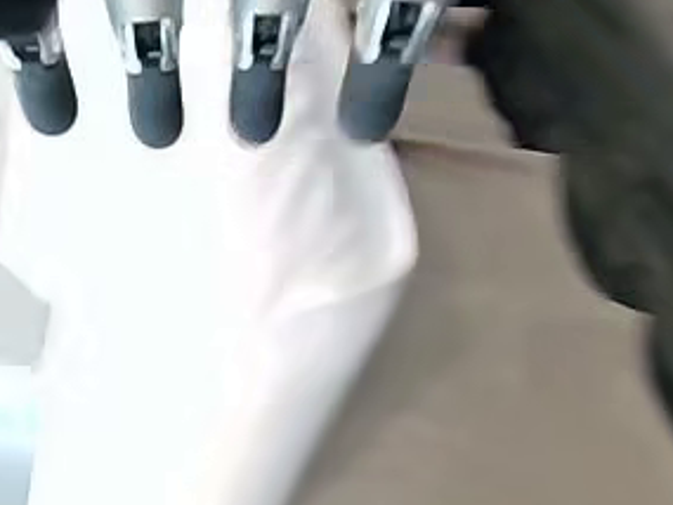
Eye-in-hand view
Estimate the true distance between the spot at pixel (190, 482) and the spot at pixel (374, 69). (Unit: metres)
They're about 0.388 metres apart.

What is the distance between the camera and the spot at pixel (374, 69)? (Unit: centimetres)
Maybe 15.5 centimetres.

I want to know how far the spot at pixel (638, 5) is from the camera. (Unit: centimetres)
93.8 centimetres, roughly.

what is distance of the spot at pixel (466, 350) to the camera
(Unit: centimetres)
Around 58.9 centimetres.

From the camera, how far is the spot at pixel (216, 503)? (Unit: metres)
Its depth is about 0.481 metres.

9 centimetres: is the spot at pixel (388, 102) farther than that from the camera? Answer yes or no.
Yes.

